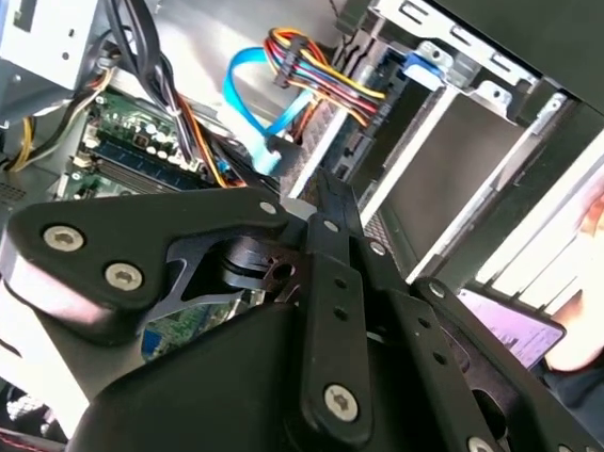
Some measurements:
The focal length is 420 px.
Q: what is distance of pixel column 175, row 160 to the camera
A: 34.2 cm
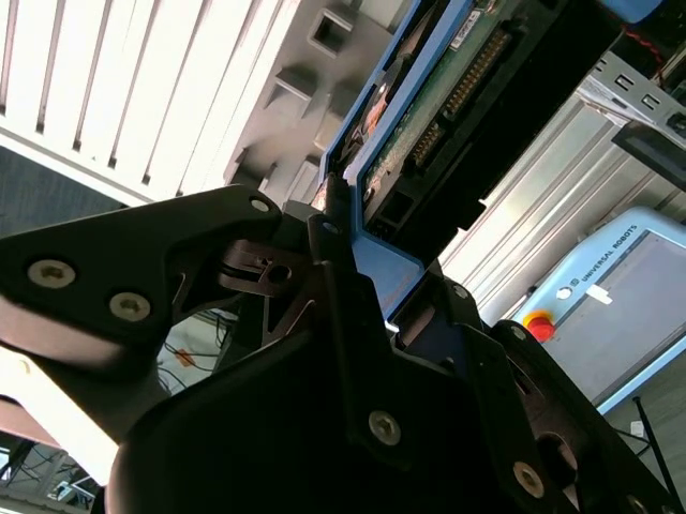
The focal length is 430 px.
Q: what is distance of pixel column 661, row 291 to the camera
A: 49.9 cm
